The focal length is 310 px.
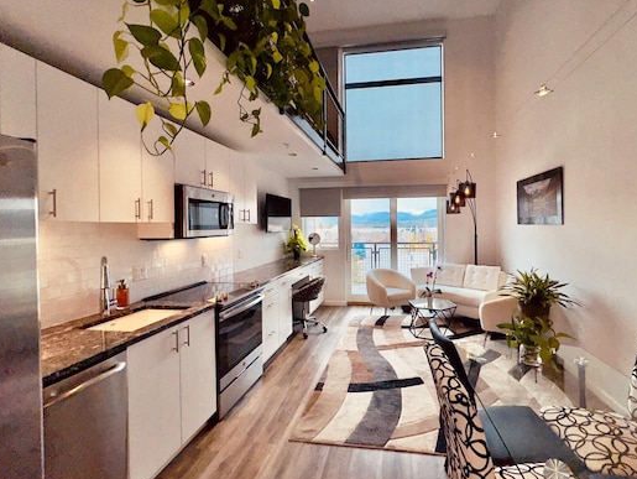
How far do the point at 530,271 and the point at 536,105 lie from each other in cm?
206

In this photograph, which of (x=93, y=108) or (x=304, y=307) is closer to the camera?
(x=93, y=108)

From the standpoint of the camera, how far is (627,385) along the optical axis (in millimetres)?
1608

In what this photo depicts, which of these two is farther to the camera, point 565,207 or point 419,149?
point 419,149

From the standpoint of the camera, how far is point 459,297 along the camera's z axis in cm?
460

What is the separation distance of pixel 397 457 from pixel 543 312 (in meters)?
2.13

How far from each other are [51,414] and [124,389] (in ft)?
1.16

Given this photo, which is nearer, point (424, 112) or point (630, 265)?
point (630, 265)

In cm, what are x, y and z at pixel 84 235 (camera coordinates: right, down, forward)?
(-146, -3, 215)

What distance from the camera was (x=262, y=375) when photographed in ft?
10.8

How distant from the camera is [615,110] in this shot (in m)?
2.16

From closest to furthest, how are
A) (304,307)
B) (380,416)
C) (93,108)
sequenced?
(93,108), (380,416), (304,307)

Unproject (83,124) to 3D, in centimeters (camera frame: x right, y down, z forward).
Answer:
(-123, -62, 178)

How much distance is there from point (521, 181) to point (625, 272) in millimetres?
2152

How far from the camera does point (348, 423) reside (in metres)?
2.43

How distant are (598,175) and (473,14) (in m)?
3.99

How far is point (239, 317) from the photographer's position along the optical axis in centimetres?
272

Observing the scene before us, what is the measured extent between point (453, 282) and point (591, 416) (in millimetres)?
3740

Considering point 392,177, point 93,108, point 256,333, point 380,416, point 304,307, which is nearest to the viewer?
point 93,108

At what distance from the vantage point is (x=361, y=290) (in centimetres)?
609

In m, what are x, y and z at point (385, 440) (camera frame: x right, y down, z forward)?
(0.49, 1.41, 2.23)

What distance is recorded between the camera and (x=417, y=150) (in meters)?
5.34

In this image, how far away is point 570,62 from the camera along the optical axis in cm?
269
